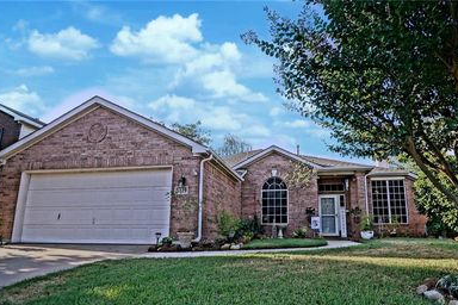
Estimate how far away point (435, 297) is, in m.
3.59
